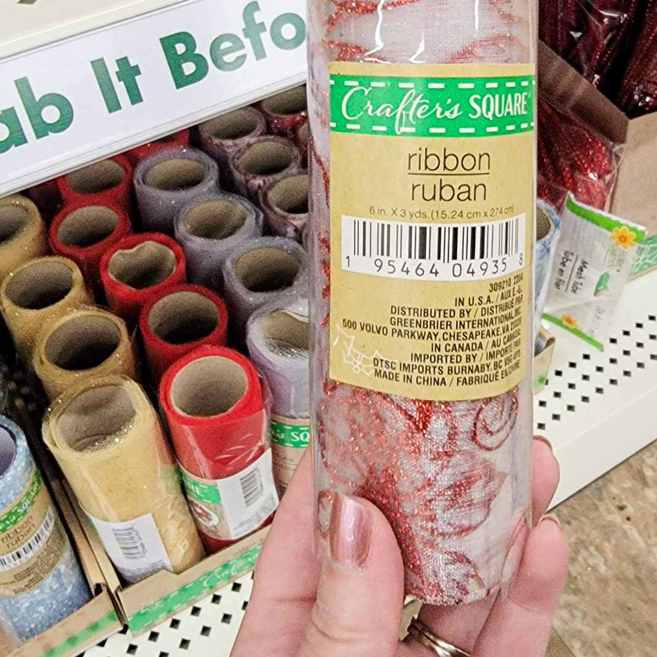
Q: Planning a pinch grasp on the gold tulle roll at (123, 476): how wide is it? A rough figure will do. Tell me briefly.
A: Something like 2 in.
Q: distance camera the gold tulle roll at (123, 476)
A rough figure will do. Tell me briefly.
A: Around 18 in.
